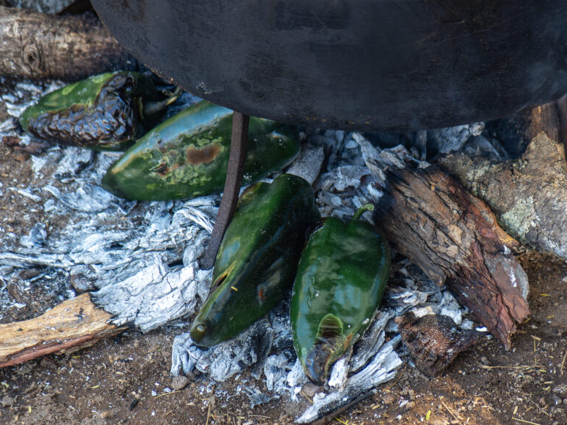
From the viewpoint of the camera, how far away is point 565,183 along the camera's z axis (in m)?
2.17

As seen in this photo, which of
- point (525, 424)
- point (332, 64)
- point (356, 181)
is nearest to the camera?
point (332, 64)

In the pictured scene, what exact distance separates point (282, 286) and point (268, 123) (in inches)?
28.0

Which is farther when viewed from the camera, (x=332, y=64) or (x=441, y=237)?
(x=441, y=237)

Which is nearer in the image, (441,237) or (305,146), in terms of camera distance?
(441,237)

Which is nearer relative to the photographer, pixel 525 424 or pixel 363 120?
pixel 363 120

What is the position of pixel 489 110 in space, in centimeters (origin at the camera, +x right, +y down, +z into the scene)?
(52, -26, 149)

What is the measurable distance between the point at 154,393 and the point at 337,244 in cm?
80

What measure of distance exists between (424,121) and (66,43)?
218cm

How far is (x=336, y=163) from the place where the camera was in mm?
2648

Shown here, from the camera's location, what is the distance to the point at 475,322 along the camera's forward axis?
2.08 m

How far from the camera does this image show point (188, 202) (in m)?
2.62

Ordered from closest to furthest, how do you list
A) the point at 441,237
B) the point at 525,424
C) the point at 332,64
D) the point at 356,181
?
the point at 332,64, the point at 525,424, the point at 441,237, the point at 356,181

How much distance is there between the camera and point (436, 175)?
223cm

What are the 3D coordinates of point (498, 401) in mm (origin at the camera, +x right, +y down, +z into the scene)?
(678, 595, 1864)

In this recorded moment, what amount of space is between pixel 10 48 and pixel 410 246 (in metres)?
2.23

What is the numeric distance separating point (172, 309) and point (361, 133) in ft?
3.64

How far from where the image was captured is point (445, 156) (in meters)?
2.43

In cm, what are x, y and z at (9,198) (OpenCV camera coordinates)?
(-120, -6, 272)

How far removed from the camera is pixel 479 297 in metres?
2.03

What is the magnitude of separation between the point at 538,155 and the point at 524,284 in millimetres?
599

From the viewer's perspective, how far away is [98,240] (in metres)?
2.54

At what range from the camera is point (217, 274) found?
7.12 feet
